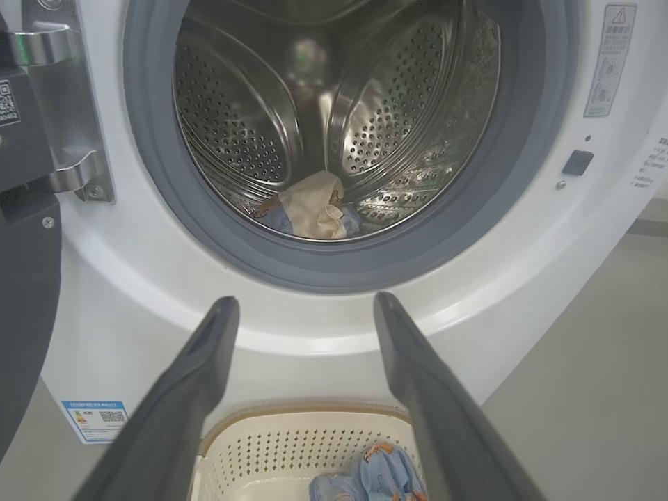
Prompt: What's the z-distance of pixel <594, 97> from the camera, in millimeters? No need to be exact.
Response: approximately 276mm

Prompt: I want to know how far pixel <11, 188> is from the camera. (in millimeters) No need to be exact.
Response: approximately 166mm

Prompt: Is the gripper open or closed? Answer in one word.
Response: Open

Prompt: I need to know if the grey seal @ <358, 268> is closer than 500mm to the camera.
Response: yep

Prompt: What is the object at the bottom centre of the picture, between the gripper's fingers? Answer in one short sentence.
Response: It is a cream-coloured basket with small holes in its side.

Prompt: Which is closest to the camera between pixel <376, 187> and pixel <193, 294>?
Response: pixel <193, 294>

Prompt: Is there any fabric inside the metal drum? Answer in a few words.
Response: Yes, at the bottom.

